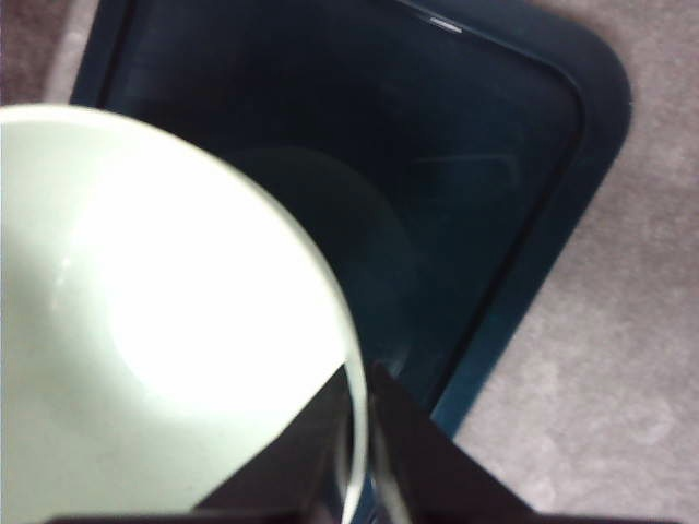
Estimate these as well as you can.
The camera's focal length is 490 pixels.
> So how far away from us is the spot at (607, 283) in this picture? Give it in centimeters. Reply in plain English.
It's roughly 14.4 cm from the lens.
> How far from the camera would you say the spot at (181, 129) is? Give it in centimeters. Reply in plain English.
About 16.0 cm.
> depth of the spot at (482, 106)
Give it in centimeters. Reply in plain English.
Roughly 14.0 cm.
